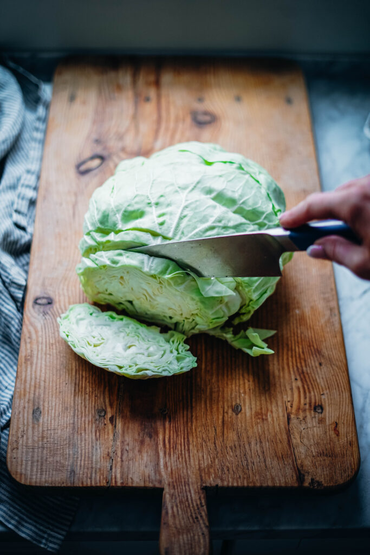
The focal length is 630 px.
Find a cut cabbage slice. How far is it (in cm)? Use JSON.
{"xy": [124, 343], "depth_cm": 66.2}
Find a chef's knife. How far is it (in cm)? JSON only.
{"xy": [246, 250], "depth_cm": 60.9}
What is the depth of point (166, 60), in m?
0.892
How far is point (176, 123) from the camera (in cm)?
83.9
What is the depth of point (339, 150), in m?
0.883
